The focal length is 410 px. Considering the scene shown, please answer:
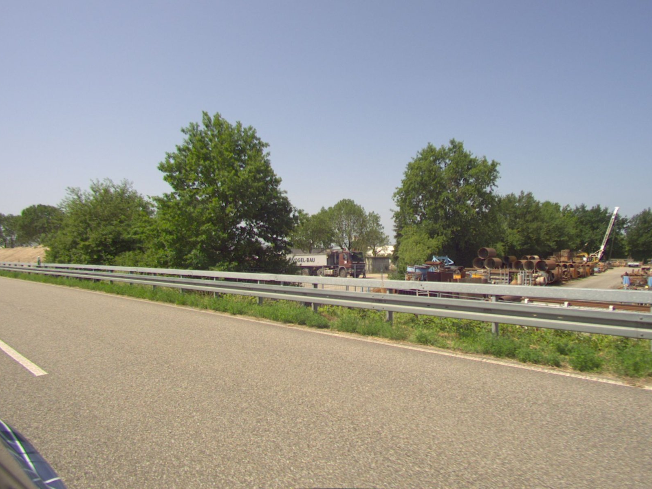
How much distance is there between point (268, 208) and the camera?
1943 cm

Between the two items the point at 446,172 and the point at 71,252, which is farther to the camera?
the point at 446,172

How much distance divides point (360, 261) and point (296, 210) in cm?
2784

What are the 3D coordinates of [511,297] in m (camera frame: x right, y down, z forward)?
(2.65, 0.73, 5.69)

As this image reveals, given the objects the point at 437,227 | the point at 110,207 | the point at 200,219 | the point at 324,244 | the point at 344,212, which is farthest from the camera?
the point at 344,212

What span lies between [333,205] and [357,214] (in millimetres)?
5247

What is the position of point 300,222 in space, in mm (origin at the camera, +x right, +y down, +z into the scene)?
(-1174, -1028, 19543)

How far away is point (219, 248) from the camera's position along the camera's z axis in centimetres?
1951

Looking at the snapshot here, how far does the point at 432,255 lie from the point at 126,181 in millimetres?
27832

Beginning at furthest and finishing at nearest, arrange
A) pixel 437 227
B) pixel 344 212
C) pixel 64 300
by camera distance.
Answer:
pixel 344 212, pixel 437 227, pixel 64 300

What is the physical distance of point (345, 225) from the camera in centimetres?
6618

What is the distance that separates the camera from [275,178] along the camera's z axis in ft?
65.0

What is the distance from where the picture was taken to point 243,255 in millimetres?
20283

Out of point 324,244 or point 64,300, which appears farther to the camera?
point 324,244

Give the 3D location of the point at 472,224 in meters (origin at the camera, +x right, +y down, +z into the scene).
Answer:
(16.34, -2.15, 44.54)

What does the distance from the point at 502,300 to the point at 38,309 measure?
10.7m

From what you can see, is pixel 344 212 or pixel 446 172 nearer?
pixel 446 172

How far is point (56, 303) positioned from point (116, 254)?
51.1ft

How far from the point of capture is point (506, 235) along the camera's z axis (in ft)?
199

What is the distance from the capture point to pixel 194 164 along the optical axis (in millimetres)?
19297

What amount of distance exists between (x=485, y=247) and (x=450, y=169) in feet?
31.7

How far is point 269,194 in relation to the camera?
723 inches

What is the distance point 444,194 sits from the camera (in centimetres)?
4340
